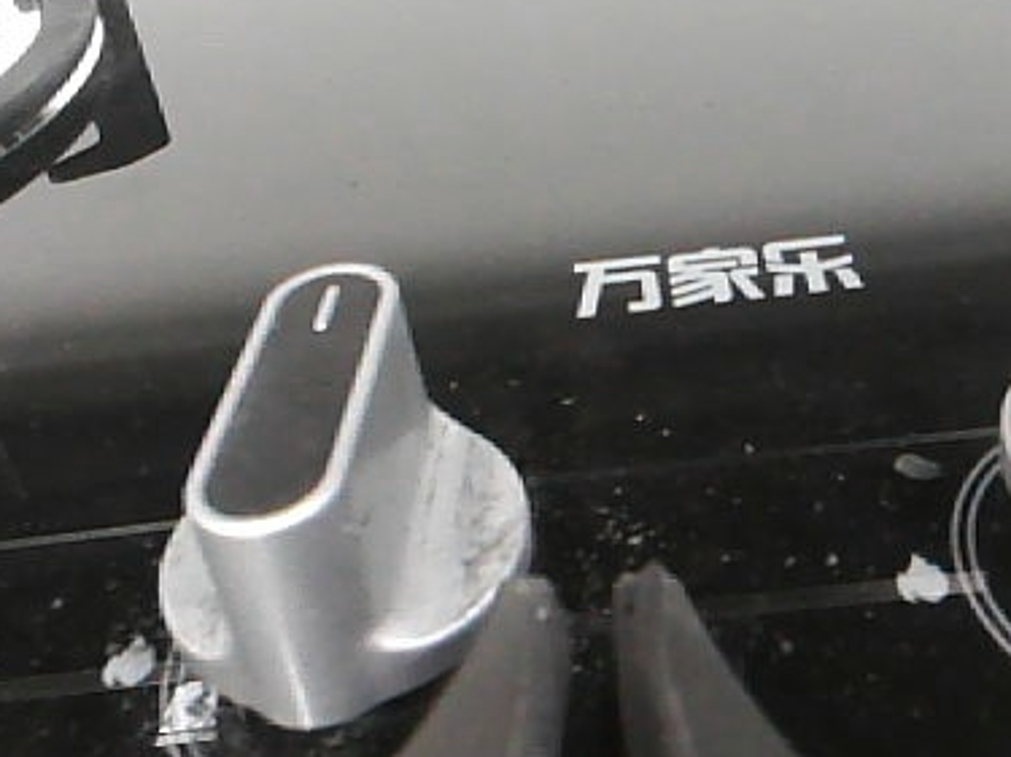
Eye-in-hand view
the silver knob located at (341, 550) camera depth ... 5.4 in
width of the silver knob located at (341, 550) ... 1.6 in
